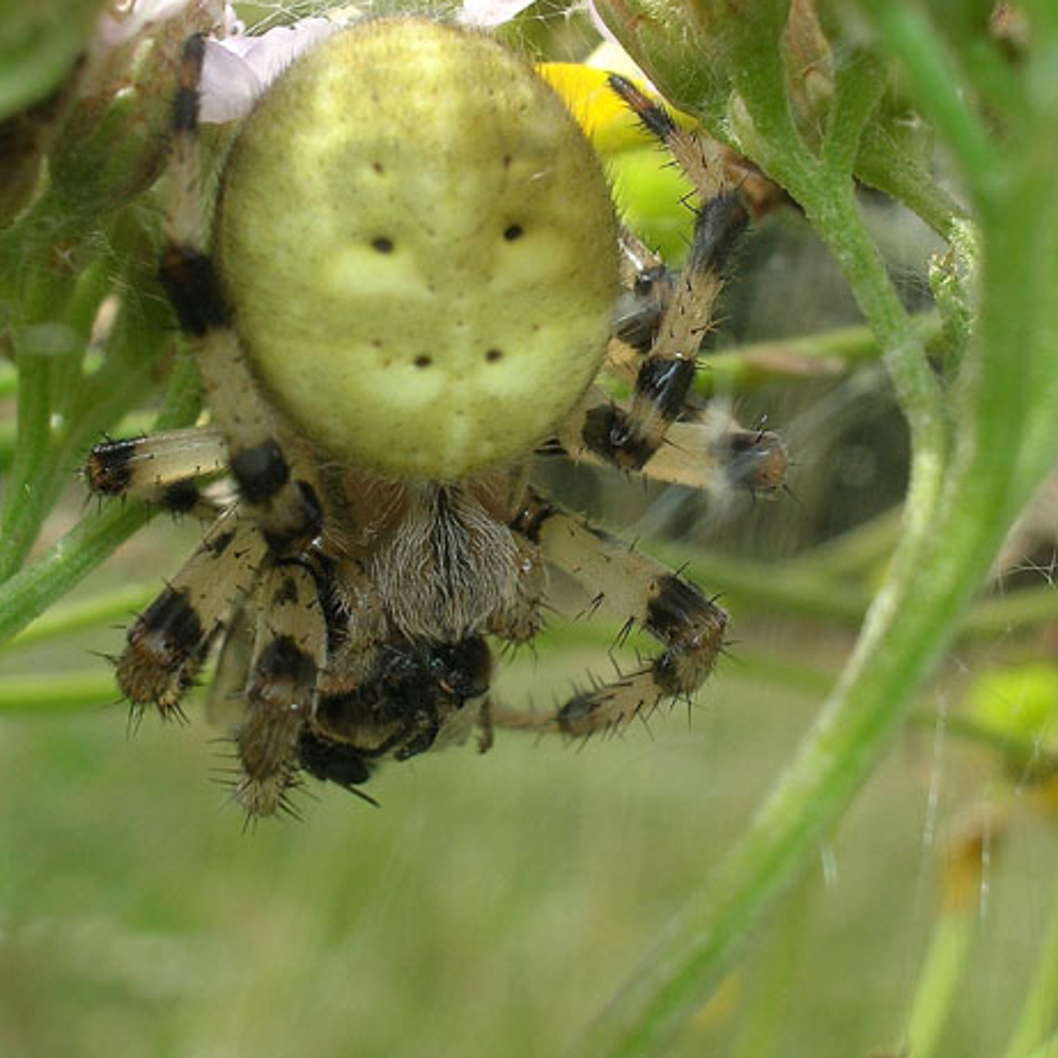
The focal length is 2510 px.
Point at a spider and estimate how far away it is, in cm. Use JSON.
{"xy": [418, 405], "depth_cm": 6.7}
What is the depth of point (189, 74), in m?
0.065
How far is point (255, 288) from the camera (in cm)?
6.7
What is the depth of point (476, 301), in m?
0.065
